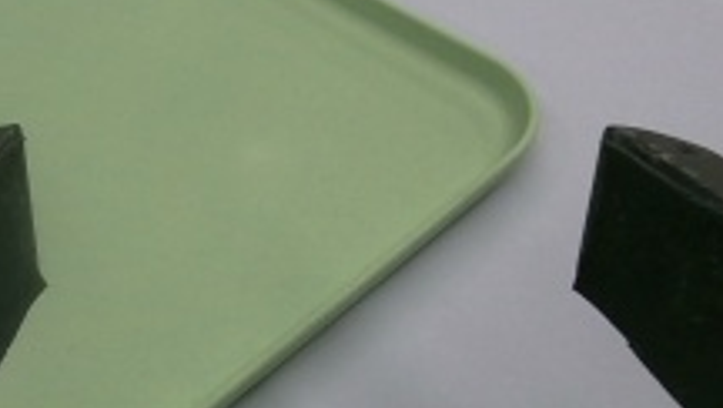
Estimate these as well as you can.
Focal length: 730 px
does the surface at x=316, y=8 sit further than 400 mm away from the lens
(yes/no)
no
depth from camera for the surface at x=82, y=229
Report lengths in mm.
approximately 220 mm
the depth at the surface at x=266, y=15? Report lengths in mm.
approximately 292 mm
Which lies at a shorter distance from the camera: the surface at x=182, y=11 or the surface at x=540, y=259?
the surface at x=540, y=259
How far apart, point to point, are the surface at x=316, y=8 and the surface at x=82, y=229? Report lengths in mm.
approximately 133 mm
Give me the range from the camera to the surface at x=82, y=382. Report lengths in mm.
approximately 187 mm
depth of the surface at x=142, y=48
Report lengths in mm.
approximately 280 mm
